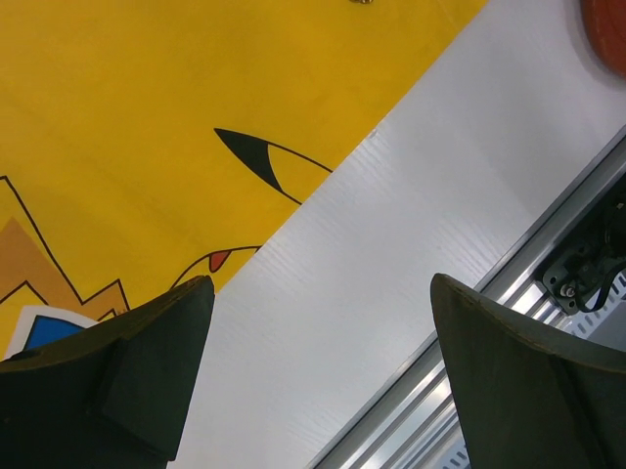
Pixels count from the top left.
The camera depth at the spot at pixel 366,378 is 34.6 cm.
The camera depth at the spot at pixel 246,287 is 29.0 cm.
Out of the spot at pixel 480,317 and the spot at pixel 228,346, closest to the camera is the spot at pixel 480,317.
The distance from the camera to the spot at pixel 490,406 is 9.7 cm.
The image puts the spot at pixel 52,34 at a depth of 21.5 cm.
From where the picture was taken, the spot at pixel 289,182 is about 27.6 cm away.
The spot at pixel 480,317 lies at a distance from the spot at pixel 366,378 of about 26.7 cm.
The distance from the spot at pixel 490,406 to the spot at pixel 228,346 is 23.6 cm.
